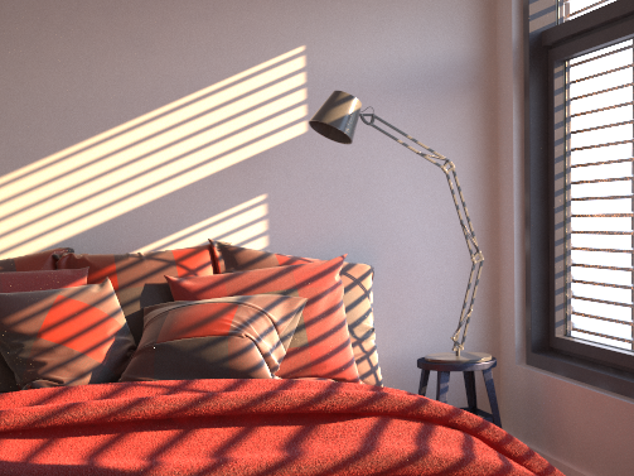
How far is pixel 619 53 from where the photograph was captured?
4.50m

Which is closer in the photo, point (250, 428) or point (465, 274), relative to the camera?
point (250, 428)

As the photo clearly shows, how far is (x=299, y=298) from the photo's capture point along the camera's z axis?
171 inches

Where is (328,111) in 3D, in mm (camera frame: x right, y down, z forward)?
(40, -493, 4512)

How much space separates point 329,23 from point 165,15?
0.73m

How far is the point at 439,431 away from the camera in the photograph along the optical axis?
10.2ft

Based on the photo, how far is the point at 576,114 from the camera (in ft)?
16.0

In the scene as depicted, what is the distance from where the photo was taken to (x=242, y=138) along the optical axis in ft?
16.5

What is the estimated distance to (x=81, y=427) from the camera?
9.92 ft

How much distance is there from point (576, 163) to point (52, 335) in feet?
7.59

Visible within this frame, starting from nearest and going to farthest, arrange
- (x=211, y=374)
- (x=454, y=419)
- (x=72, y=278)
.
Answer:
(x=454, y=419), (x=211, y=374), (x=72, y=278)

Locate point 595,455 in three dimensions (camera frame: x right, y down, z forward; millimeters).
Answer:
(1061, 831, 4330)

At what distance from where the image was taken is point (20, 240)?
191 inches

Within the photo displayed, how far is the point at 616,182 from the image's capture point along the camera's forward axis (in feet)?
14.8

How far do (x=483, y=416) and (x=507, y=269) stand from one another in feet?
2.31

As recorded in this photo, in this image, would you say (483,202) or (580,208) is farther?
(483,202)

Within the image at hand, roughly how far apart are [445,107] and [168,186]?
131cm

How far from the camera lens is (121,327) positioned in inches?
169

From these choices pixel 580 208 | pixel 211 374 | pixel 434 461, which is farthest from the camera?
pixel 580 208

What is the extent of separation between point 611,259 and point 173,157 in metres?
1.90

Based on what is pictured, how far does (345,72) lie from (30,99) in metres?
1.40

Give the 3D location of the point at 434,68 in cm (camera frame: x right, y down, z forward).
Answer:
(52, -75, 521)
